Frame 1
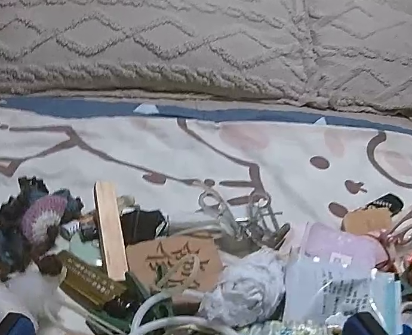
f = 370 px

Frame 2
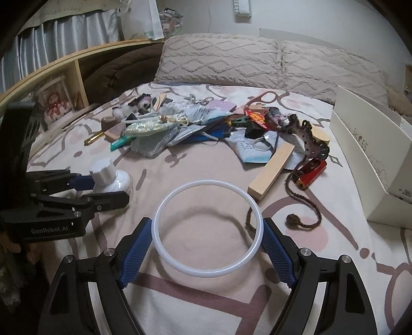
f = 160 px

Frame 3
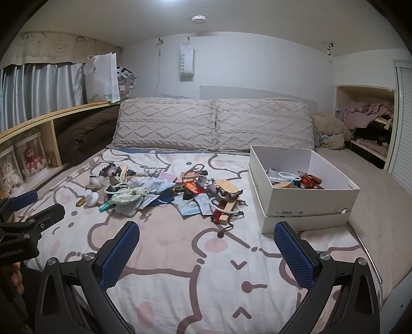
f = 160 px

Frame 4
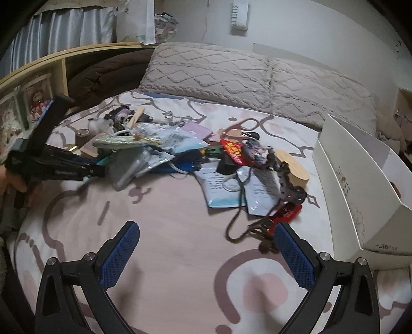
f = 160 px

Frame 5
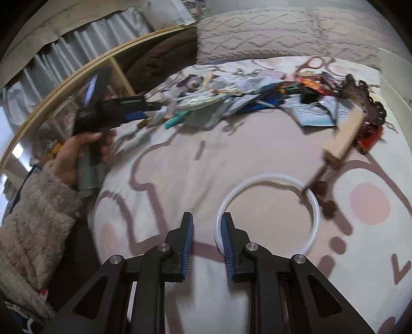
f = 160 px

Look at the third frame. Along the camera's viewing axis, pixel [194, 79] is 47.8 in out.
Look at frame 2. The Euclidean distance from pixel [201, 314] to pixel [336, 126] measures 16.2 in.
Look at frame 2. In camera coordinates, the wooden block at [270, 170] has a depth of 6.6 in.
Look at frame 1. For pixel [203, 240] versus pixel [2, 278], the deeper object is pixel [203, 240].
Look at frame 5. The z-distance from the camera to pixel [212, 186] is 5.9 in.
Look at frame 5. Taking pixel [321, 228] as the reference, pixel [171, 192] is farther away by 3.1 in.
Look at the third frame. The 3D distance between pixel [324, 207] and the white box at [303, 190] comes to 3.2 in.
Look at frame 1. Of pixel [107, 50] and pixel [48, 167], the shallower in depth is pixel [48, 167].
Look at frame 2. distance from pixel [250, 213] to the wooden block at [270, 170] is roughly 2.2 in
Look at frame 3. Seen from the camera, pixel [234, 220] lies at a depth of 14.4 in.
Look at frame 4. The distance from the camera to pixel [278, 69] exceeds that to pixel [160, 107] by 4.8 in.
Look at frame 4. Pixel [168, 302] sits 3.9 in from the camera.
